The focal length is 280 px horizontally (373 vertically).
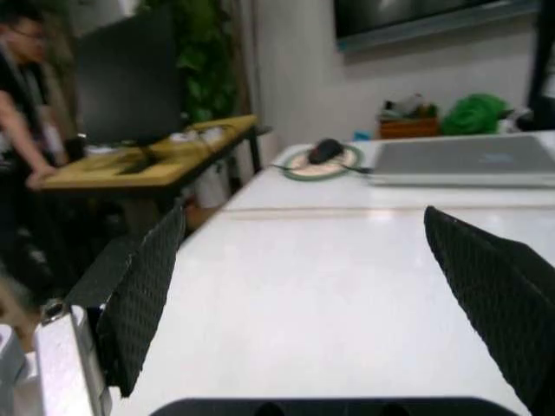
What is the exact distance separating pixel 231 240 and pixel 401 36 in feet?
6.719

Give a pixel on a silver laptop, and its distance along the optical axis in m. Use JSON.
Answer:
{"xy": [464, 161], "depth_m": 0.546}

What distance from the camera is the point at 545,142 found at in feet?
1.878

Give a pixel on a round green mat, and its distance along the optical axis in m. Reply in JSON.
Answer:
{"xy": [314, 172], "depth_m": 0.700}

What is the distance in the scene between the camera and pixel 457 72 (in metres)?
2.035

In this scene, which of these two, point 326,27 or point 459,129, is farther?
point 326,27

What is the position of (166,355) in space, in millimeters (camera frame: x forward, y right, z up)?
(338, -132, -133)

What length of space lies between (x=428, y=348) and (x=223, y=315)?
0.244 m

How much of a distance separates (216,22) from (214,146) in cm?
145.3

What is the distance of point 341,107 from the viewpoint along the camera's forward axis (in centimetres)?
249.7

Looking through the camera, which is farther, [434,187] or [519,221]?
[434,187]

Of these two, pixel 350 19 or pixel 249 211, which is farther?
pixel 350 19

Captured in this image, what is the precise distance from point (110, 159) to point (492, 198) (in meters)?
1.686

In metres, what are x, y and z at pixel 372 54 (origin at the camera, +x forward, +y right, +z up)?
(2.250, 0.780, 0.938)

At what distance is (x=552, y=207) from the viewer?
0.413m

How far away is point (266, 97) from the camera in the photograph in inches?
109.93

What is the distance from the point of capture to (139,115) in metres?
1.175

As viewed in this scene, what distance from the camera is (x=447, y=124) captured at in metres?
1.940

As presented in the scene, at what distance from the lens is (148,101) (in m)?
1.140
